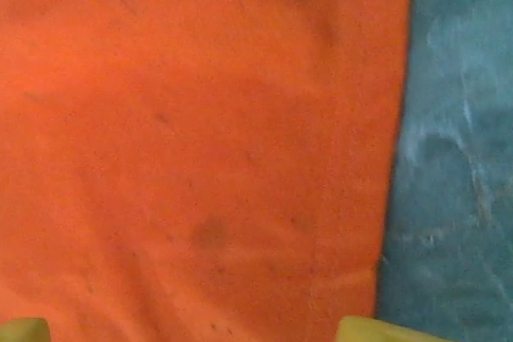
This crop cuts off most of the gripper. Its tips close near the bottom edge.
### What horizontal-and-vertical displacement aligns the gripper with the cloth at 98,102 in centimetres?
3.8 left and 0.9 up

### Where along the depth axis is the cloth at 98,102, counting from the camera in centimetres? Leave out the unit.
19.2

